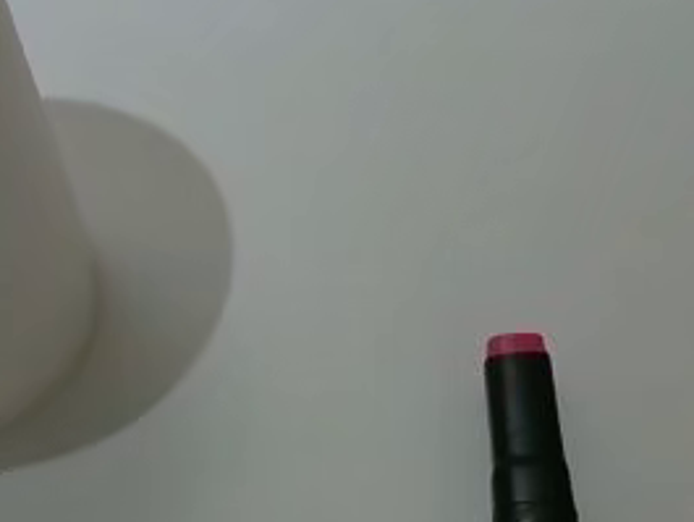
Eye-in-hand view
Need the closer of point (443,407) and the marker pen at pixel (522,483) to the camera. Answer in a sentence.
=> Between the marker pen at pixel (522,483) and point (443,407), the nearer to the camera turns out to be the marker pen at pixel (522,483).
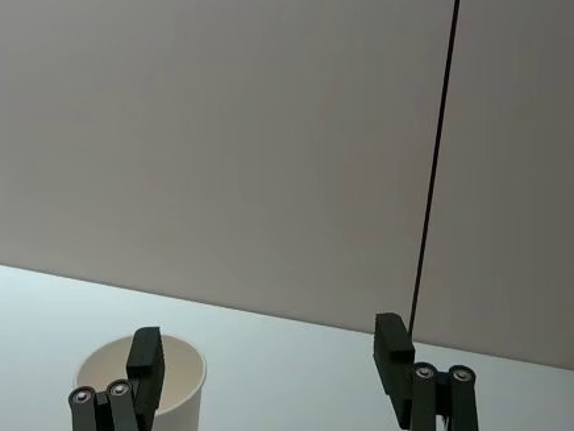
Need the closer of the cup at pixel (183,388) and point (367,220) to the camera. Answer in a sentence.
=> Between point (367,220) and the cup at pixel (183,388), the nearer to the camera turns out to be the cup at pixel (183,388).
